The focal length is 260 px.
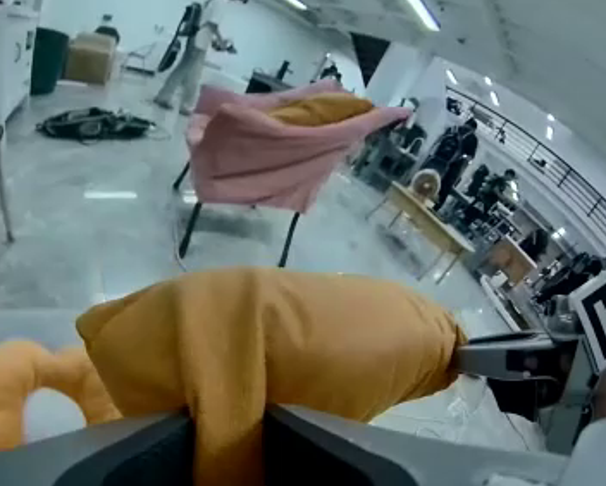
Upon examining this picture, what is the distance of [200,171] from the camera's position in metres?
0.938

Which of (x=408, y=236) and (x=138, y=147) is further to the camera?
(x=408, y=236)

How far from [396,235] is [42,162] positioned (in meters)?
3.253

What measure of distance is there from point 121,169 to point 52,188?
1.472 feet

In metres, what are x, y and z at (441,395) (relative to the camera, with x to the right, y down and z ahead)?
(0.763, 0.756, 1.230)

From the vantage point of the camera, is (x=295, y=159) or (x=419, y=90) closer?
(x=295, y=159)

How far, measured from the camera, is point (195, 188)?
968 millimetres

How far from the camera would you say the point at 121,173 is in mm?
1236

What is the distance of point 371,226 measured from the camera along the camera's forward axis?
275.6cm

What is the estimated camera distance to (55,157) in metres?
1.053

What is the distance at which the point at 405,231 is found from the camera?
3.401 m

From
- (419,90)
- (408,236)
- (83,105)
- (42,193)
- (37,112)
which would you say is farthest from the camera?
(419,90)

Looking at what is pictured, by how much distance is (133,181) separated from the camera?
4.030ft

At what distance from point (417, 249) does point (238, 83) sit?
3268 mm

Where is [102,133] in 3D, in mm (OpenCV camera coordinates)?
(-1339, -825, 1445)

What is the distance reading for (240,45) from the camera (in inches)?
188.37

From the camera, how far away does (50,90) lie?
1.777 metres

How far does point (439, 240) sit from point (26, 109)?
3.721 metres

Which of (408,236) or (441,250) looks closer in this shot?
(441,250)

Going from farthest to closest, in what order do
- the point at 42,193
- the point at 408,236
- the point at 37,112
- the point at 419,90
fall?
the point at 419,90
the point at 408,236
the point at 37,112
the point at 42,193

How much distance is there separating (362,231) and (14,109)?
3259mm

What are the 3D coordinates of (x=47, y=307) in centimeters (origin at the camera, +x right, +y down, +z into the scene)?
(-71.3, 17.0, 50.4)

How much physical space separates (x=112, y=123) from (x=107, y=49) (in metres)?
2.507
